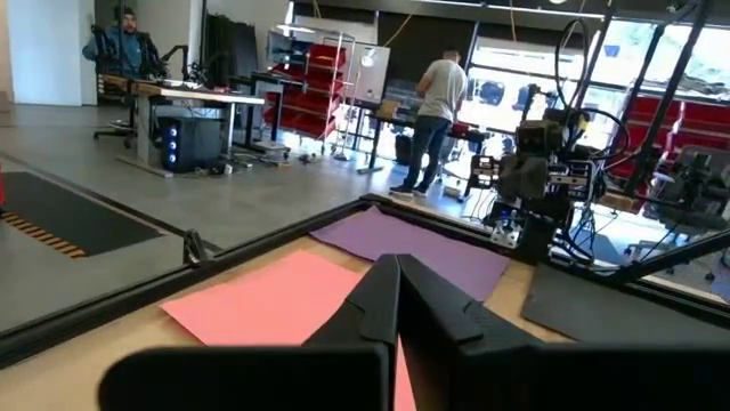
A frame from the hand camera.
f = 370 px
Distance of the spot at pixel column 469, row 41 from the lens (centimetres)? Its depth is about 423 centimetres.
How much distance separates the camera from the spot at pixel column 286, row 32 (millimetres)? About 4830 millimetres from the camera.
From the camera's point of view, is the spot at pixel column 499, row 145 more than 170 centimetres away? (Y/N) Y
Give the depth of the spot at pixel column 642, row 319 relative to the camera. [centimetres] 57 centimetres, roughly.
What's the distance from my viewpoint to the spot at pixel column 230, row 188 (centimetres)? 327 centimetres from the camera.
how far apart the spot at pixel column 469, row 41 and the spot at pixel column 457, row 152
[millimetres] It's about 1294 millimetres.
